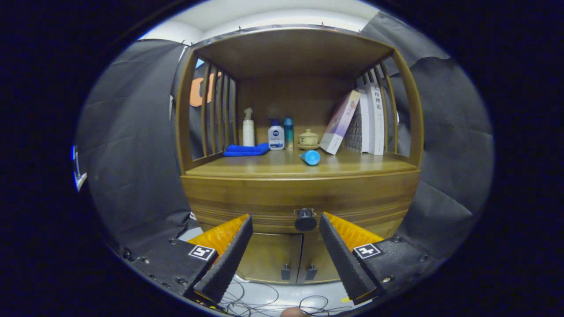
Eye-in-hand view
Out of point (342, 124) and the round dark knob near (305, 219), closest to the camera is the round dark knob near (305, 219).
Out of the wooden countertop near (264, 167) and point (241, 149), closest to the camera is the wooden countertop near (264, 167).
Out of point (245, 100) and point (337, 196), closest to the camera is point (337, 196).
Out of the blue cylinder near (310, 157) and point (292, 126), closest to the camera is the blue cylinder near (310, 157).
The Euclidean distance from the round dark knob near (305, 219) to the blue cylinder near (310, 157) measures 140 mm.
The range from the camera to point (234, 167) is 309 mm.
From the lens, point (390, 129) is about 336 mm away.
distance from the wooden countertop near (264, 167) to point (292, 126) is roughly 306 mm
